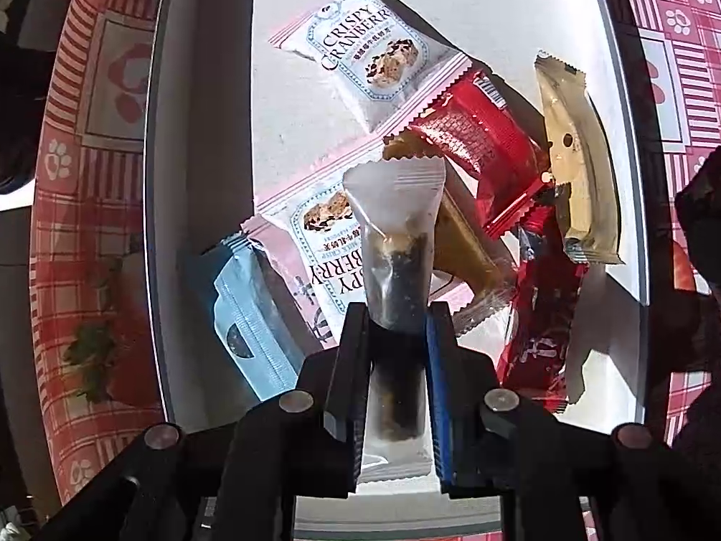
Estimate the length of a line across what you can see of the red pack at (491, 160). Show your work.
Actual span ~ 6.2 cm
Edge pixels: (442, 94), (528, 209)
Span in the image = sqrt((528 - 442)**2 + (209 - 94)**2) = 144 px
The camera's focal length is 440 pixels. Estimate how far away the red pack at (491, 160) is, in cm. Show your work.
Depth = focal length * actual span / span in the image = 440 * 6.2 / 144 = 18.9 cm
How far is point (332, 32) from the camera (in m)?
0.185
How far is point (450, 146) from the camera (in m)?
0.178
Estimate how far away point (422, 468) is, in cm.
12.3
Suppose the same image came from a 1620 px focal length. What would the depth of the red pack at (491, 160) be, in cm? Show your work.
Depth = focal length * actual span / span in the image = 1620 * 6.2 / 144 = 69.8 cm
